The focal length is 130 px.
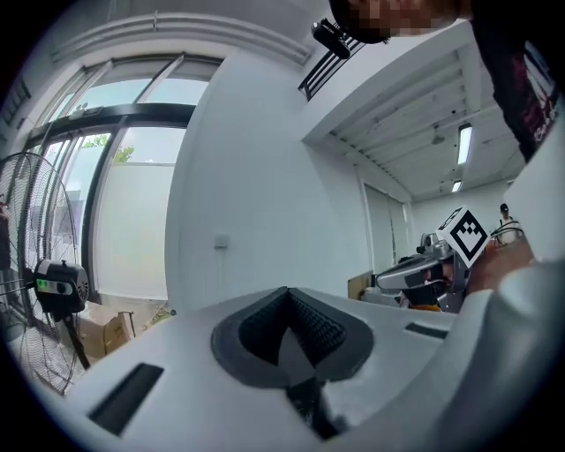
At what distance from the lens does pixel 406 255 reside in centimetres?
324.6

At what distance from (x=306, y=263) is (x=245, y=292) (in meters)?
0.578

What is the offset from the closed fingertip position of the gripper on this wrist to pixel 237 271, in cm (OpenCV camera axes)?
(-33.0, 27.1, 75.7)

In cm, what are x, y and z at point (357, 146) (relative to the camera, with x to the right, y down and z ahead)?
(116.5, -124.9, 178.2)

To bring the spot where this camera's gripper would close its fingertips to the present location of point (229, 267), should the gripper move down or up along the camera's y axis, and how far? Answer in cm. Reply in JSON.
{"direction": "down", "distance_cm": 24.2}

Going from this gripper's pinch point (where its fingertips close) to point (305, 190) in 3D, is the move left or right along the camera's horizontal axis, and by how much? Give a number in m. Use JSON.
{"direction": "right", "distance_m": 0.204}

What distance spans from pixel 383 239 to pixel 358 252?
132.7 cm

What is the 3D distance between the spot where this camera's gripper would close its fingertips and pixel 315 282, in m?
1.222

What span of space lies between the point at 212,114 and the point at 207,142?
1.147ft

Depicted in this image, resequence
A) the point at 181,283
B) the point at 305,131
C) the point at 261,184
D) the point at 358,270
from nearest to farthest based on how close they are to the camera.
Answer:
the point at 181,283 → the point at 261,184 → the point at 305,131 → the point at 358,270

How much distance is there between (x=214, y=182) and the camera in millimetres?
878

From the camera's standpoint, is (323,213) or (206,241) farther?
(323,213)

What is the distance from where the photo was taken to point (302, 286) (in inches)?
43.59

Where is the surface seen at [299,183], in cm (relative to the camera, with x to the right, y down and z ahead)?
(15.8, -40.8, 127.0)

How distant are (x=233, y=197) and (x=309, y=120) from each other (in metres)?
1.242

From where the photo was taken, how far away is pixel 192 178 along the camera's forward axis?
2.631 ft

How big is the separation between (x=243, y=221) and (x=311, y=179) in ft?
2.777

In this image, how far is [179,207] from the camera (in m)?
0.743

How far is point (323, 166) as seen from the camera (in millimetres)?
1506

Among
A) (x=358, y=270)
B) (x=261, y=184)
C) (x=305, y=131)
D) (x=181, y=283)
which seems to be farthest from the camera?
(x=358, y=270)

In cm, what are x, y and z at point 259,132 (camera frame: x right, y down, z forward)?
(-22.8, -89.0, 113.2)

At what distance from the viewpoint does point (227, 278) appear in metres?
0.826

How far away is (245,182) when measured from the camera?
0.999m

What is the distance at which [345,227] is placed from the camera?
1532mm

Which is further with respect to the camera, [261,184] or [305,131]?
[305,131]

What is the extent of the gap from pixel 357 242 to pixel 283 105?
80.28 inches
